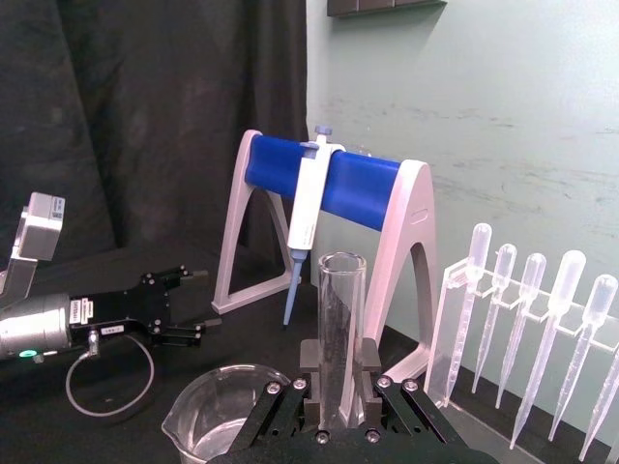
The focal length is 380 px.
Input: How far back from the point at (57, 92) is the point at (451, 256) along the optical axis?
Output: 16.7 centimeters
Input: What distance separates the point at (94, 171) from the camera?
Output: 70.7 centimeters
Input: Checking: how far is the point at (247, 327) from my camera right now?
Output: 56.8 centimeters
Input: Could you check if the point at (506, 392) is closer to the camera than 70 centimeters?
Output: Yep
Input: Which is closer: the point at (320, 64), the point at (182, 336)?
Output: The point at (182, 336)
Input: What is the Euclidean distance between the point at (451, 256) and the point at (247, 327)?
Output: 45.8 centimeters
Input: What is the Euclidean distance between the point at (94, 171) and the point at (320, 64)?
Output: 54.3 centimeters
